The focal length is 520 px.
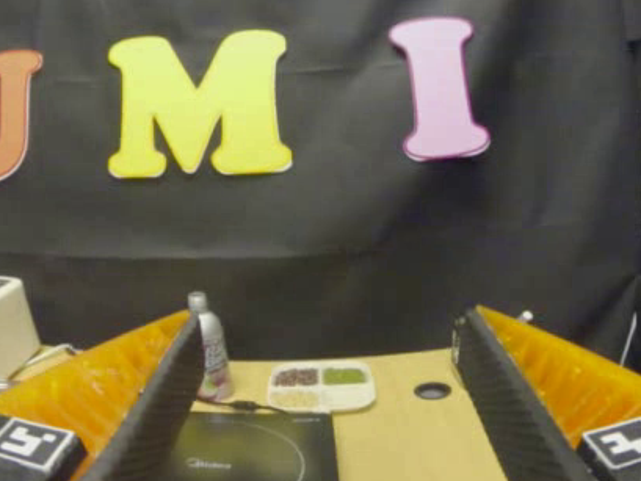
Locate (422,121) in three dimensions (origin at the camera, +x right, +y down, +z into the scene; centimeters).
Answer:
(19.7, -25.4, 92.5)

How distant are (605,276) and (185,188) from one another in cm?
90.0

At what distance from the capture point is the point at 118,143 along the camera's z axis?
939mm

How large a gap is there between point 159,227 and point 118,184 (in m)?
0.129

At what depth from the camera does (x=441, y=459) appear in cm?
55.1

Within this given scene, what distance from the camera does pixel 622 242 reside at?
94.8cm

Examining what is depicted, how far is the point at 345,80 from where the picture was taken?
3.040 ft

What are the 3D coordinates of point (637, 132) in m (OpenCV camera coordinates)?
(0.678, -0.221, 0.898)

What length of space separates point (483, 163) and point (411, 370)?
46.6 cm

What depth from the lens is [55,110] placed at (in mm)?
892

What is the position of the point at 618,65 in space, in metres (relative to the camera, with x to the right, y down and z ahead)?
(0.644, -0.386, 0.876)

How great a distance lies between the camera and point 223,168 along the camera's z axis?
95.9 centimetres

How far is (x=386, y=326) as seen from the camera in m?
1.004

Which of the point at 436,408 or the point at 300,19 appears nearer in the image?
the point at 436,408

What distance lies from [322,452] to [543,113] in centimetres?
81.1

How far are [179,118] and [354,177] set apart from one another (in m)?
0.371

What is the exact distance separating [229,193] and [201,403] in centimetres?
45.6

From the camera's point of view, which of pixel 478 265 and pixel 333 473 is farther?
pixel 478 265

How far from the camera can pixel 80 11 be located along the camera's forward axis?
85.4 cm

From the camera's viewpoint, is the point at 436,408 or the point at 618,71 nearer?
the point at 436,408

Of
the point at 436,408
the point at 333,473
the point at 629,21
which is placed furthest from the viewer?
the point at 629,21

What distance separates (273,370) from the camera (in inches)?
32.73

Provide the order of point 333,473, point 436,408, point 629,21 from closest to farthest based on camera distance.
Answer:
point 333,473, point 436,408, point 629,21
